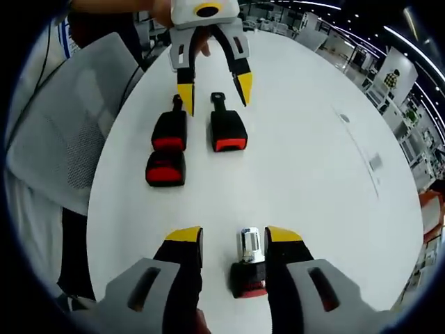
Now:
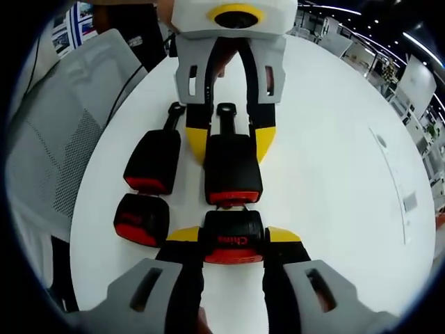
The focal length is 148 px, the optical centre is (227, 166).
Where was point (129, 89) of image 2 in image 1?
[132, 85]
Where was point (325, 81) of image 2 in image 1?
[297, 72]
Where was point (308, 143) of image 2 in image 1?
[278, 117]
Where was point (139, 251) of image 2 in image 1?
[163, 194]
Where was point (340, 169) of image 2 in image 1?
[305, 134]
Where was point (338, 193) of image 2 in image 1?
[304, 149]
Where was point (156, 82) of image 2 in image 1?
[156, 78]
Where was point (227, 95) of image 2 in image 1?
[215, 87]
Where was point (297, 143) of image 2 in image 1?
[270, 117]
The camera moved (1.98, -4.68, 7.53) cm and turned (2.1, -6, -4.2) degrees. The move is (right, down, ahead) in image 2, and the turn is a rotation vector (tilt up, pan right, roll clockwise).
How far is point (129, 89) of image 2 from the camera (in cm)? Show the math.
In image 1: (132, 85)
Lens distortion: too large to triangulate
Estimated depth ≈ 26.6 cm
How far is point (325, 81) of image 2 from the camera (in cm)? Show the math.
In image 1: (297, 72)
Lens distortion: too large to triangulate
Estimated depth ≈ 32.8 cm
